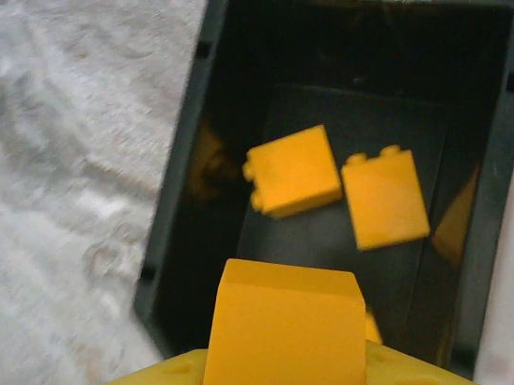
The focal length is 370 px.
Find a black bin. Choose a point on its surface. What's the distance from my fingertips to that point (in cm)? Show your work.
Where the fingertips would meet: at (277, 364), depth ≈ 9.3 cm
Black bin: at (432, 79), depth ≈ 17.0 cm
Forward = object depth − fingertip depth = 17.0 − 9.3 = 7.7 cm
Right of the fingertips ≈ 7.3 cm
Down from the fingertips ≈ -10.4 cm
Distance = √(forward² + right² + down²) = √(7.7² + 7.3² + (-10.4)²) = 14.9 cm
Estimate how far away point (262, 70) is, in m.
0.185
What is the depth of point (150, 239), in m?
0.141
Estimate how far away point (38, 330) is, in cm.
24.2
